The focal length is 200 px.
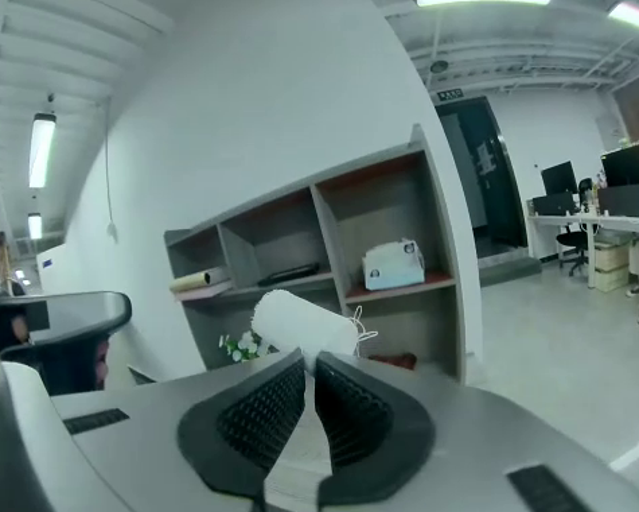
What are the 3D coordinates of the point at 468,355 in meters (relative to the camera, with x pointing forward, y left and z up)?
(0.478, -0.429, -0.287)

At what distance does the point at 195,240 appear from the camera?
2.186 ft

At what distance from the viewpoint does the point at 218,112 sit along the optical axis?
0.621 m

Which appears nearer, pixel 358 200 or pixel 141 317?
pixel 358 200

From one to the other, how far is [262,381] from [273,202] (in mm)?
477

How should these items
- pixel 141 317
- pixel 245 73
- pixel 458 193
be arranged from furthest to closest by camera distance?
pixel 141 317 > pixel 245 73 > pixel 458 193

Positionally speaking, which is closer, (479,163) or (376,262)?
(376,262)

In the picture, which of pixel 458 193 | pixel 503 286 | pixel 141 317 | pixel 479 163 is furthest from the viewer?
pixel 479 163

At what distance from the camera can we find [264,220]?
628mm

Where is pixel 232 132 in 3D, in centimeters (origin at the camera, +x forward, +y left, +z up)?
(61.5, 30.9, 43.5)

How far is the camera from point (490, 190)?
2704mm

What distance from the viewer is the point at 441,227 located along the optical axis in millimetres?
394

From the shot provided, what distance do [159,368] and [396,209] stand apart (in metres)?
1.736

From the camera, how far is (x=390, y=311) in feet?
1.777

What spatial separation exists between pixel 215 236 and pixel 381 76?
2.377ft

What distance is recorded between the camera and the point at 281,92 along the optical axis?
0.533 metres

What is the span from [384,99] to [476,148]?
3.554 metres

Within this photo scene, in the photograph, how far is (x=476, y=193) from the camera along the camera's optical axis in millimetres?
2803

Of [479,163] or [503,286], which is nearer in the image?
[503,286]

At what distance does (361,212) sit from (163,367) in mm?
1566

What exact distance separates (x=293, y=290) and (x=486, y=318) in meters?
1.988

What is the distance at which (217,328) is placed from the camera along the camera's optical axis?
0.763 meters

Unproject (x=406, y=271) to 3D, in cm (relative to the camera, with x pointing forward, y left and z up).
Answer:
(42.3, -19.0, -3.4)
